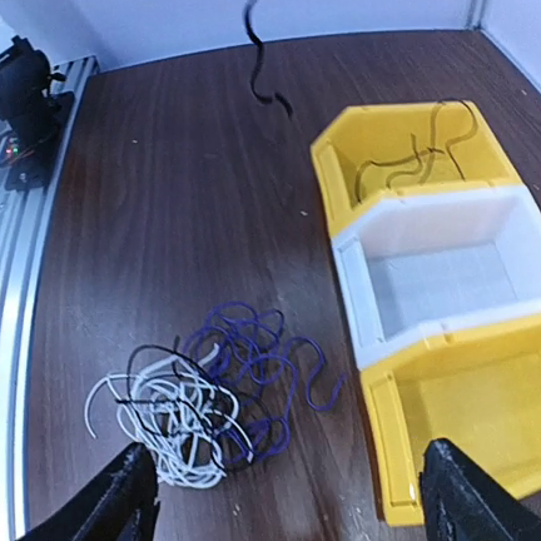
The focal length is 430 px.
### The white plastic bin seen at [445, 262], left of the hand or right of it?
The white plastic bin seen at [445, 262]? right.

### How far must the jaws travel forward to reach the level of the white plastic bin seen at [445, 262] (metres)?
I'd say 0.285 m.

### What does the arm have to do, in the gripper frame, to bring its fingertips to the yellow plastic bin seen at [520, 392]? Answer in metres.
Using the gripper's own axes, the move from the fingertips to the yellow plastic bin seen at [520, 392] is 0.200 m to the right, 0.155 m down and 0.168 m forward.

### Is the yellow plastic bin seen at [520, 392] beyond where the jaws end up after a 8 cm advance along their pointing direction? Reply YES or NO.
YES

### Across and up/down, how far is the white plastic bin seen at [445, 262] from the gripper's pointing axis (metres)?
The in-plane displacement from the gripper axis to the white plastic bin seen at [445, 262] amounts to 0.152 m to the right and 0.087 m down.

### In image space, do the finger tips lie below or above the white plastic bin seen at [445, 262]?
The finger tips appear below the white plastic bin seen at [445, 262] in the camera image.

